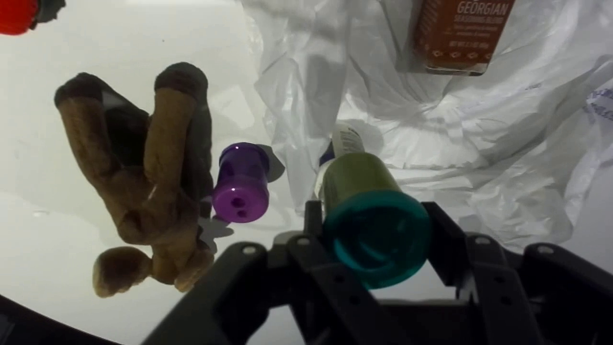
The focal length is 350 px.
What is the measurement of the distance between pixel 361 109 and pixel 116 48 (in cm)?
18.8

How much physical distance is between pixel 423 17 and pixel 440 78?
0.182 feet

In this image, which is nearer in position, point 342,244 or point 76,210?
point 342,244

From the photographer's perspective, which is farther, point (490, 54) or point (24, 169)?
point (24, 169)

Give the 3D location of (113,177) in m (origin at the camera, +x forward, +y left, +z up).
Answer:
(0.243, 0.134, -0.002)

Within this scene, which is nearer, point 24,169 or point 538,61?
point 538,61

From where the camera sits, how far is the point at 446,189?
0.338 m

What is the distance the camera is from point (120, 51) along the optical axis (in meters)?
0.252

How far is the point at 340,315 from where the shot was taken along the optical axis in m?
0.083

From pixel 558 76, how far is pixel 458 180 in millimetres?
115

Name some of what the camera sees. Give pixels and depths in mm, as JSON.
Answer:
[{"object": "glossy purple plastic canister", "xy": [241, 184], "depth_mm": 272}]

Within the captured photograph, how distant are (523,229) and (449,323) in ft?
0.776

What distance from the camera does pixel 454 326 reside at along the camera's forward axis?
0.089 meters

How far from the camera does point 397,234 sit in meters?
0.162

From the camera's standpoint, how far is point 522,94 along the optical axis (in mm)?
287

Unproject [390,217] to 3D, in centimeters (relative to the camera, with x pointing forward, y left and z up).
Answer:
(16.1, -3.8, -1.9)

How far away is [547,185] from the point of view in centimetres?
27.9

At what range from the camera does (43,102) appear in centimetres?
27.3
